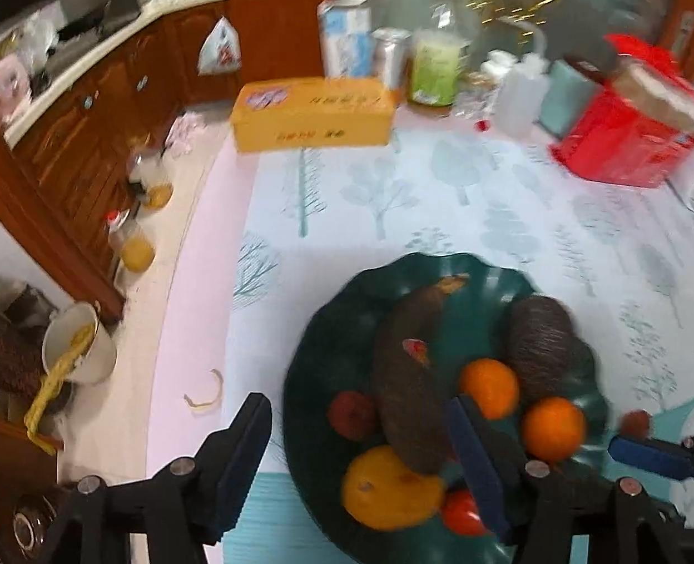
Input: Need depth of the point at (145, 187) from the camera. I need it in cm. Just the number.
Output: 123.7
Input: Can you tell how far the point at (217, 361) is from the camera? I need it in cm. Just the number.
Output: 23.6
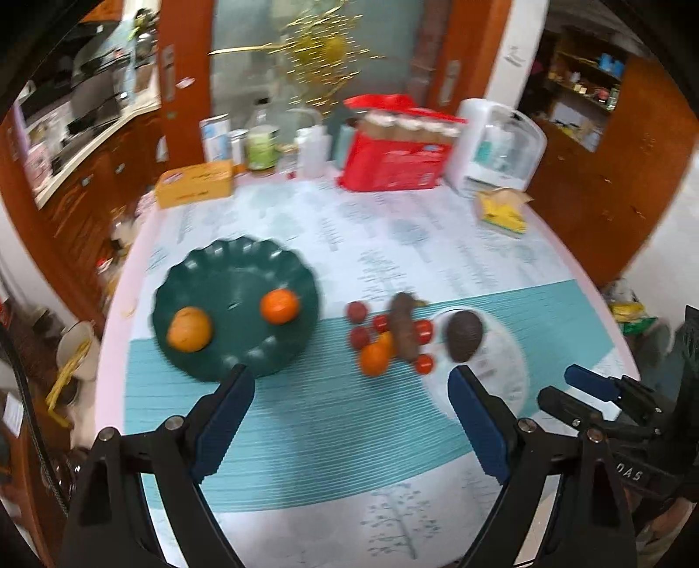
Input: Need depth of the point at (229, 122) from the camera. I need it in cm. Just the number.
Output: 52.4
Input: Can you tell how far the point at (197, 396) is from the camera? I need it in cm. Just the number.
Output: 26.7
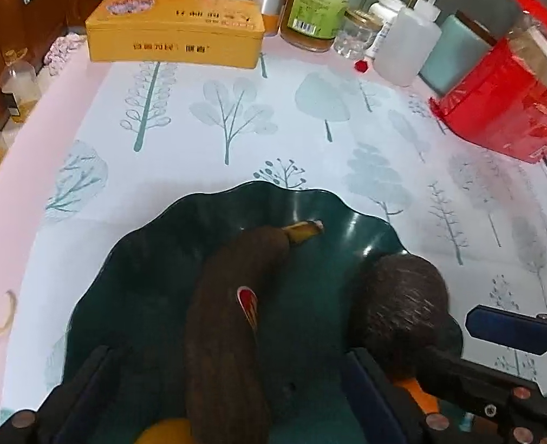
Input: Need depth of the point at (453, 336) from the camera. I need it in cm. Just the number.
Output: 19.3
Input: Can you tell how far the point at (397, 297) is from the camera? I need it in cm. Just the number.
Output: 15.8
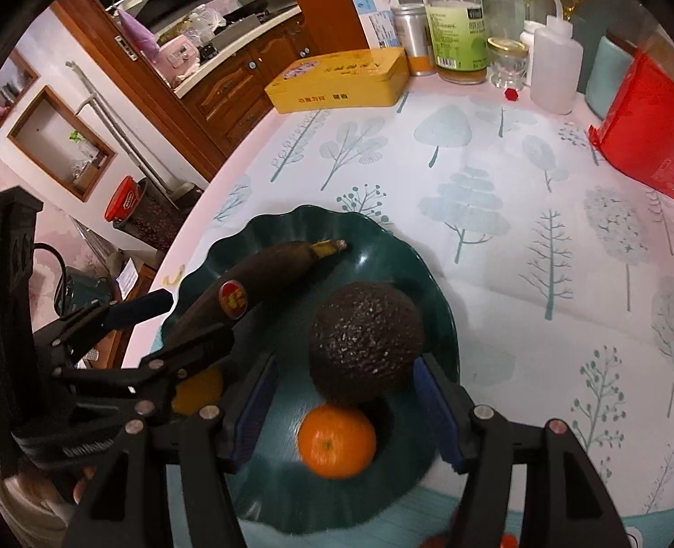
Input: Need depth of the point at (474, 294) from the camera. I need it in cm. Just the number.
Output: 16.8
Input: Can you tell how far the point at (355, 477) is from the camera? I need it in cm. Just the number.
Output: 13.2
